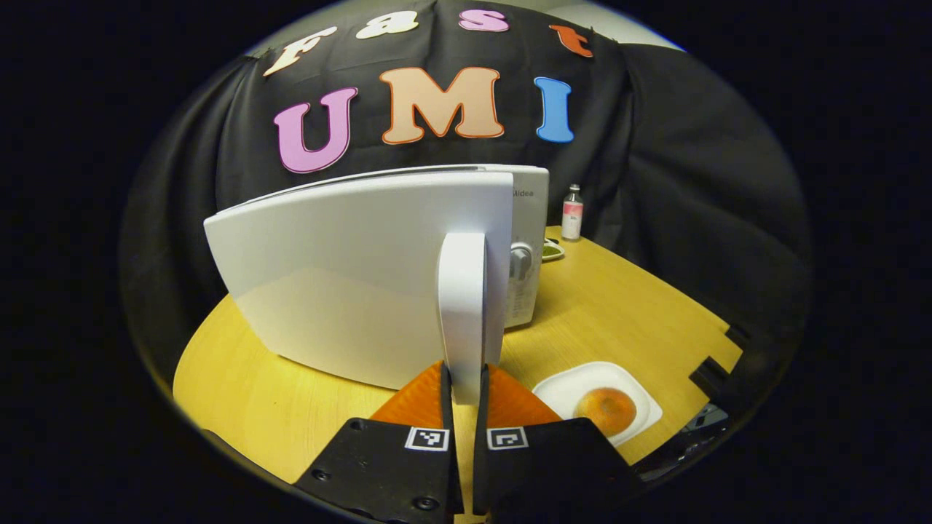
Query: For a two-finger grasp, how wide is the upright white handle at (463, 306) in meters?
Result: 0.019 metres
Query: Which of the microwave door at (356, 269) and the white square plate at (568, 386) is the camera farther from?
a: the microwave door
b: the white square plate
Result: b
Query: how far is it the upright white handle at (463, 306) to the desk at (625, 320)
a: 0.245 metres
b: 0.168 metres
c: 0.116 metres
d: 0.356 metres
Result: d
